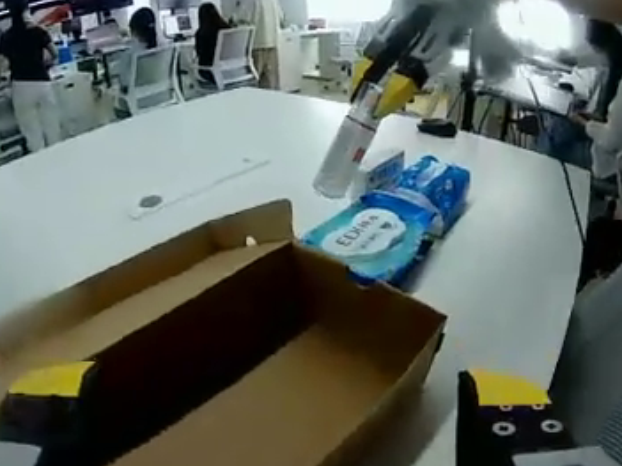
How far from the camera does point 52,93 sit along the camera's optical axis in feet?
6.761

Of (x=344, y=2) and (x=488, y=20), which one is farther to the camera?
(x=344, y=2)

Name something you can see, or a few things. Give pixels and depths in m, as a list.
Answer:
- box [264, 383]: 0.306 m
- bottle [346, 146]: 0.355 m
- blue plastic-wrapped pack [392, 218]: 0.445 m

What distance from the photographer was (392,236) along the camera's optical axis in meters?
0.413

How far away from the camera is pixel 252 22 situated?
3.113 m

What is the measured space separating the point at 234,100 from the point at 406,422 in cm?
108.5

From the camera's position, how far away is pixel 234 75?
2.934 meters

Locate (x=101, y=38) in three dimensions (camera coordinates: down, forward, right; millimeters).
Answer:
(-1671, 2544, -1803)

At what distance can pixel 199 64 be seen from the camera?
2873mm

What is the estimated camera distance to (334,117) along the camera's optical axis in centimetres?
93.6

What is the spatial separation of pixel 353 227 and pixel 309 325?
0.436ft

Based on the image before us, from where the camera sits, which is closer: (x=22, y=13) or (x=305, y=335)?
(x=305, y=335)

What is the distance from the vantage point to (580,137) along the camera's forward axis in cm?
150.8

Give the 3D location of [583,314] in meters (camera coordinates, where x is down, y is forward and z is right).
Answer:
(0.101, 0.341, 0.316)

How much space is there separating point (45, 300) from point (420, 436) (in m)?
0.375

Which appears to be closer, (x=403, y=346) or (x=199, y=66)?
(x=403, y=346)

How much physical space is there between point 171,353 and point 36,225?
446 mm

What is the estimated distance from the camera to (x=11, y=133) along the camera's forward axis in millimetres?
2132
